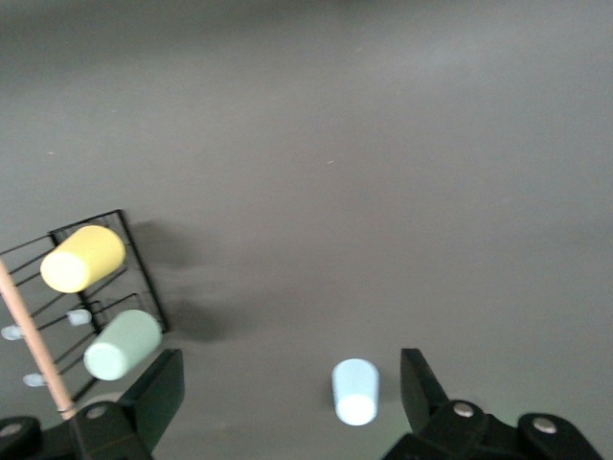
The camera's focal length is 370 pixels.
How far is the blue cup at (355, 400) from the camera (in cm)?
58.5
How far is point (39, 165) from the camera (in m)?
0.591
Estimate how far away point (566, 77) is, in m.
0.502
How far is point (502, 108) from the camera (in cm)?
51.9
